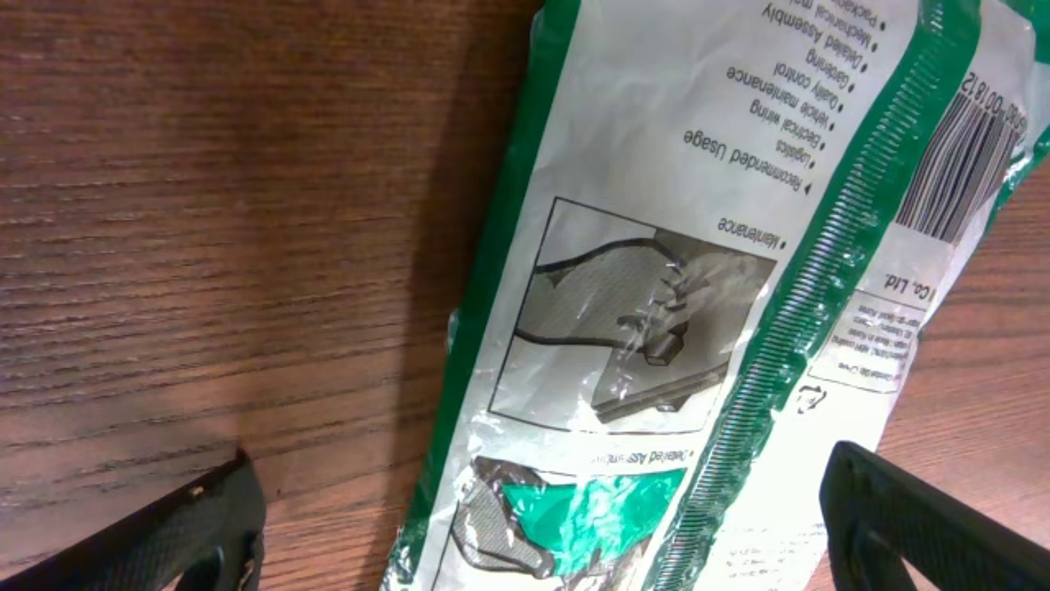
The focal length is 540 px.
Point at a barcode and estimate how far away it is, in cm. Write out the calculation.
Location: (968, 148)
Edge pixels: (930, 234), (996, 94)
Apparent size = √((996 - 930)² + (234 - 94)²) = 155 px
Real size ≈ 3.1 cm
Distance = focal length × real size / apparent size = 540 × 3.1 / 155 = 10.8 cm
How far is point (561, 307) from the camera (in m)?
0.089
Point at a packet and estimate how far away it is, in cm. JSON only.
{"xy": [689, 312], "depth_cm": 9.9}
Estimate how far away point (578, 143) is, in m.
0.082
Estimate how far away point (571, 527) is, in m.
0.107
